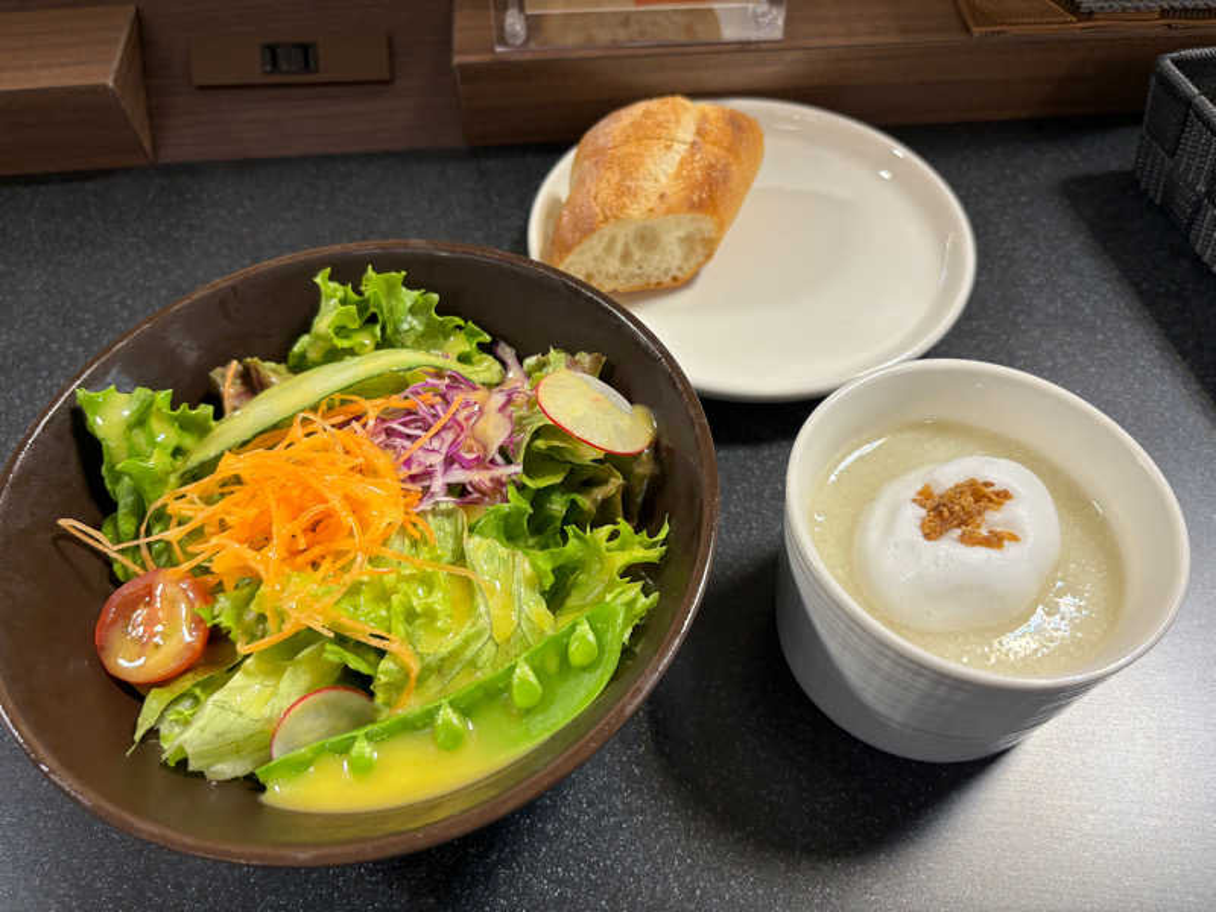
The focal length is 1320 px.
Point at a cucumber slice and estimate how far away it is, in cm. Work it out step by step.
Location: (318, 391)
Edges: (181, 470), (497, 364)
Span in pixels = √((497 − 181)² + (470 − 364)²) = 333 px
Physical span ≈ 8.6 cm
Distance = focal length × physical span ÷ span in pixels = 1320 × 8.6 ÷ 333 = 34.1 cm
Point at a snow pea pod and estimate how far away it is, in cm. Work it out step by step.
Location: (456, 727)
Edges: (271, 803), (627, 636)
Span in pixels = √((627 − 271)² + (803 − 636)²) = 393 px
Physical span ≈ 8.9 cm
Distance = focal length × physical span ÷ span in pixels = 1320 × 8.9 ÷ 393 = 29.9 cm
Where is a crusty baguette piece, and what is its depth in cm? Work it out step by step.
Location: (654, 193)
Edges: (566, 271), (742, 113)
Span in pixels = √((742 − 566)² + (271 − 113)²) = 237 px
Physical span ≈ 7.9 cm
Distance = focal length × physical span ÷ span in pixels = 1320 × 7.9 ÷ 237 = 44.0 cm
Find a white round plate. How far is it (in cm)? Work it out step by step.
Location: (810, 263)
Edges: (534, 257), (969, 224)
Span in pixels = √((969 − 534)² + (257 − 224)²) = 436 px
Physical span ≈ 15.0 cm
Distance = focal length × physical span ÷ span in pixels = 1320 × 15.0 ÷ 436 = 45.4 cm
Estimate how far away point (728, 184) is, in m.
0.444
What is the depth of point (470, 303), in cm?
37.3
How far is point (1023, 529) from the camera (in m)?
0.310
